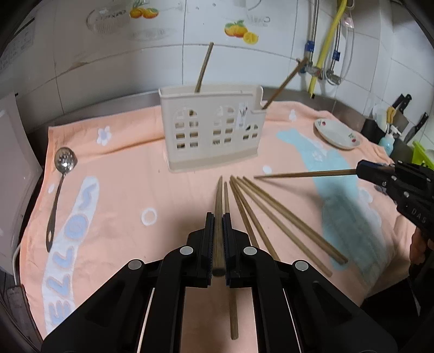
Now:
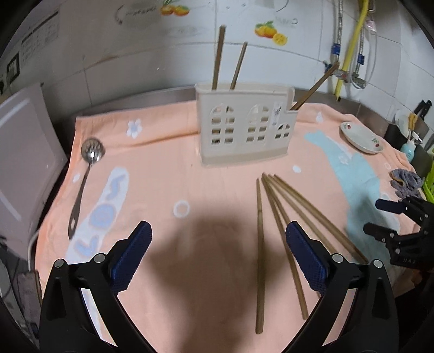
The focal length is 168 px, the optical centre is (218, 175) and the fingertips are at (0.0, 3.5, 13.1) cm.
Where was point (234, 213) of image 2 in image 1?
[201, 218]
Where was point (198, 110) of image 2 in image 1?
[162, 115]
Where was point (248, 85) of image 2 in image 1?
[214, 87]
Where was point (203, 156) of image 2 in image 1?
[170, 161]
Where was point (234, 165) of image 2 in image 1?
[202, 169]
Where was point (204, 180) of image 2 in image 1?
[171, 186]
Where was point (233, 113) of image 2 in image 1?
[197, 116]
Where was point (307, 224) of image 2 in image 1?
[278, 226]
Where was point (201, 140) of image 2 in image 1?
[166, 145]
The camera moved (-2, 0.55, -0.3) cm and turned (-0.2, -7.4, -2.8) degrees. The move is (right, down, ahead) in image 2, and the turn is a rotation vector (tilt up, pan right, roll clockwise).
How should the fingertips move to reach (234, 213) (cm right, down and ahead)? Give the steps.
Match in image 1: (201, 218)
Lens distortion: too large to triangulate
Estimated depth ≈ 23.8 cm
Right of the camera = (x - centre x) × depth / focal length = (234 - 218) × 23.8 / 168 = 2.3 cm
Down from the camera = (y - centre y) × depth / focal length = (213 - 175) × 23.8 / 168 = 5.4 cm
From the fingertips = (right, down, depth) - fingertips = (2.3, 5.4, 23.8) - (0.0, 3.5, 13.1) = (2.3, 1.9, 10.7) cm
Would closing now pinch that exact spot? no
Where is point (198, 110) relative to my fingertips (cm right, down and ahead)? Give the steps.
Match in image 1: (162, 115)
Lens distortion: too large to triangulate
Estimated depth ≈ 26.0 cm
Right of the camera ≈ -3.3 cm
Down from the camera ≈ -10.8 cm
From the fingertips = (right, down, depth) - fingertips = (-3.3, -10.8, 26.0) - (0.0, 3.5, 13.1) = (-3.3, -14.3, 12.9) cm
Would closing now pinch that exact spot? no
